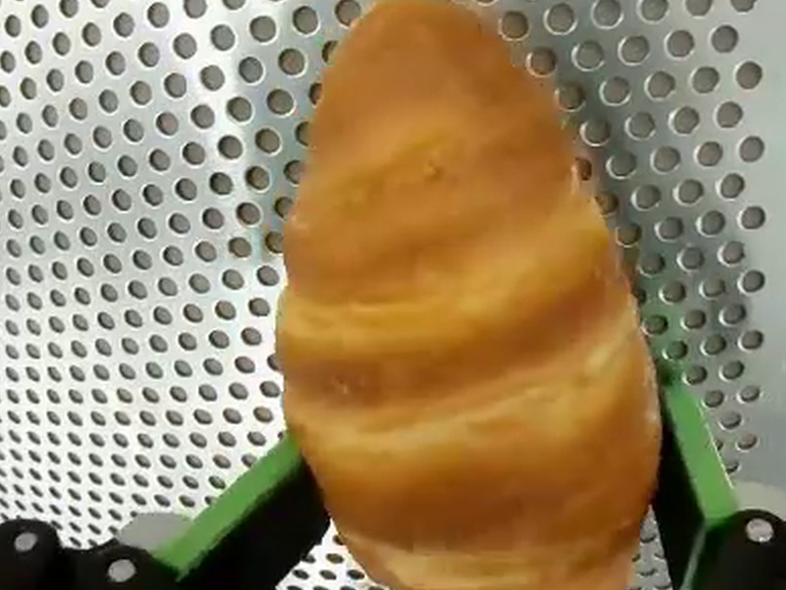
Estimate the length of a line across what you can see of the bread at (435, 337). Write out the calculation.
True size ≈ 5.4 cm
Edge pixels: (285, 383), (626, 279)
Size in pixels = √((626 − 285)² + (383 − 279)²) = 357 px
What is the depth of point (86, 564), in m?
0.087
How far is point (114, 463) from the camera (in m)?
0.172
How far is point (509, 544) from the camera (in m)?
0.103
